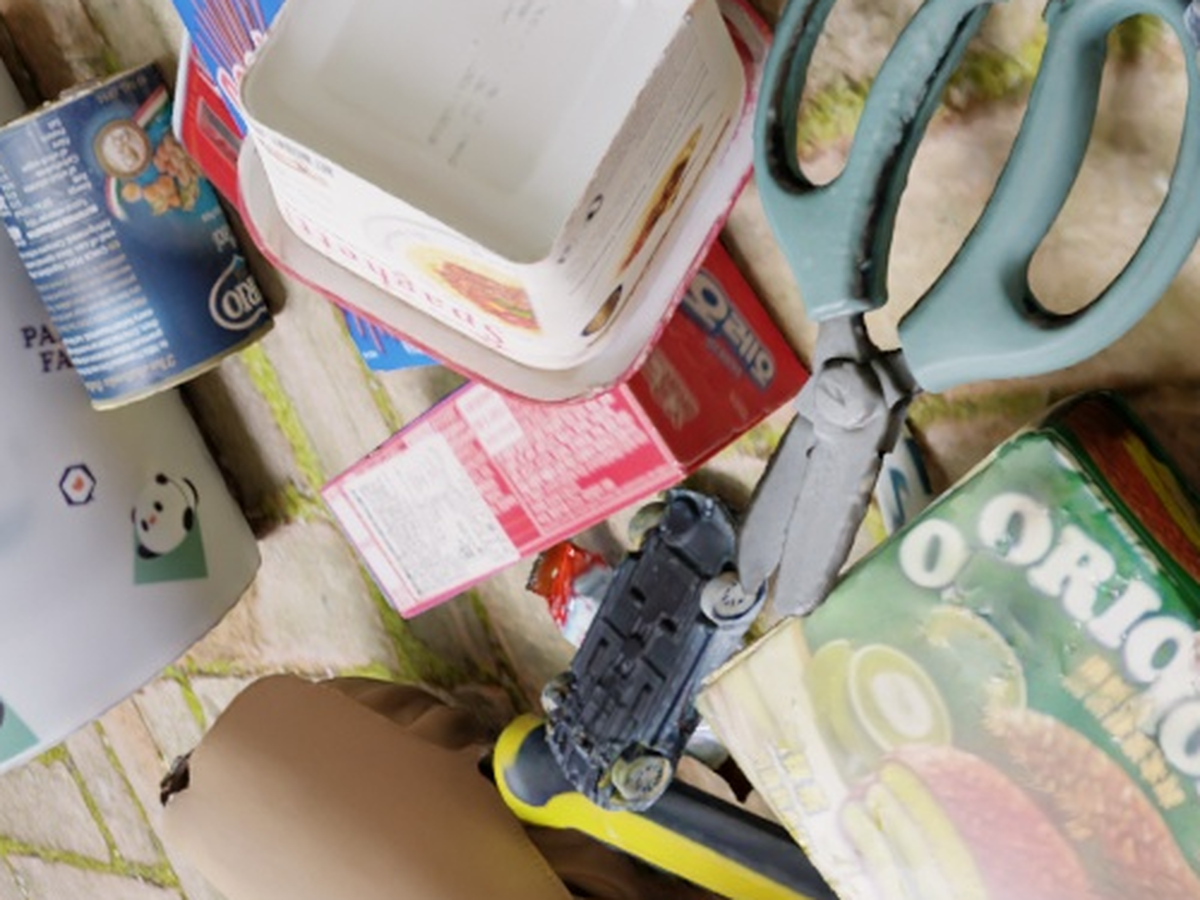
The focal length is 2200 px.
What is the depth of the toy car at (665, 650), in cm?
67.4
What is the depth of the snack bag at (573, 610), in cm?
72.0
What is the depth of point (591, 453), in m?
0.650
